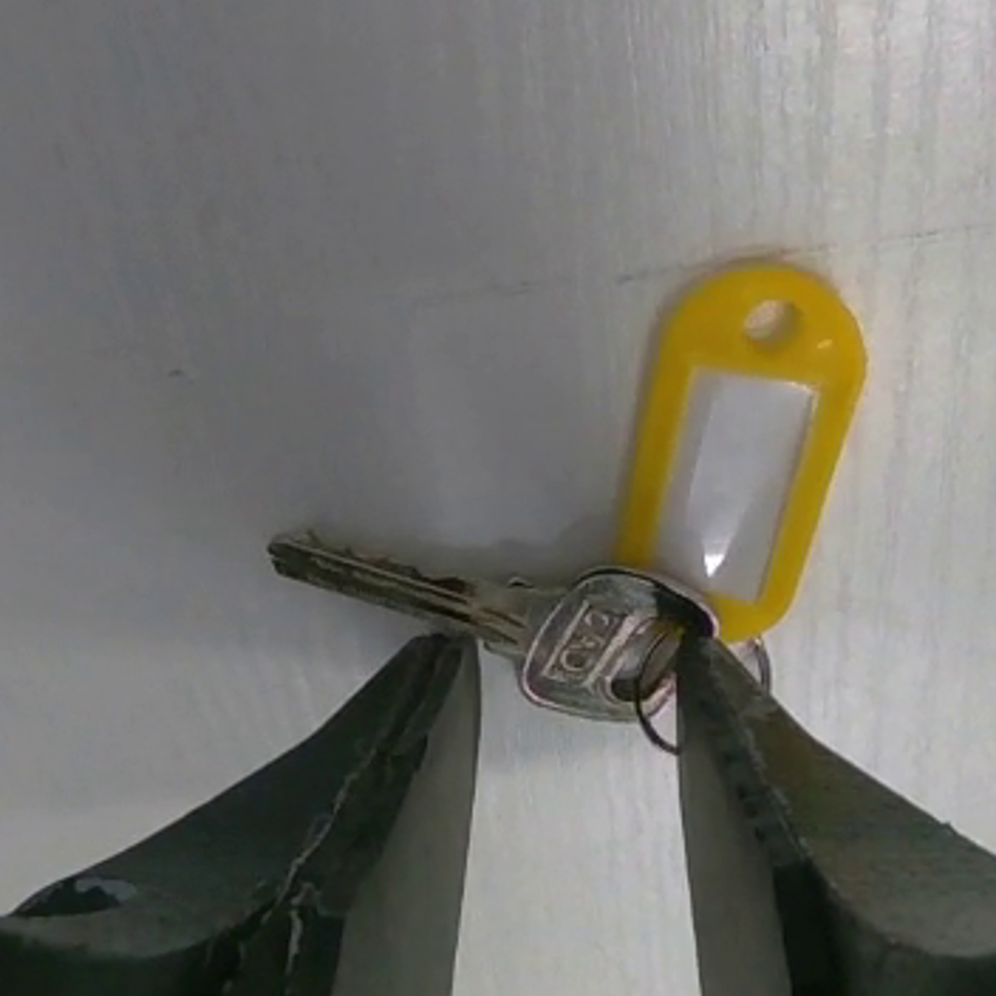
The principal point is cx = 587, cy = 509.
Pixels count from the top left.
Q1. Estimate where the silver key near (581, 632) is relative to the camera in 3D, returning x, y, z in m with axes x right, y down, z forward.
A1. (-0.001, 0.015, 0.146)

Q2. Determine the 3D coordinates of the yellow plastic tag in the camera frame, defined as x right, y down, z forward, and express them in m.
A2. (0.019, -0.016, 0.134)

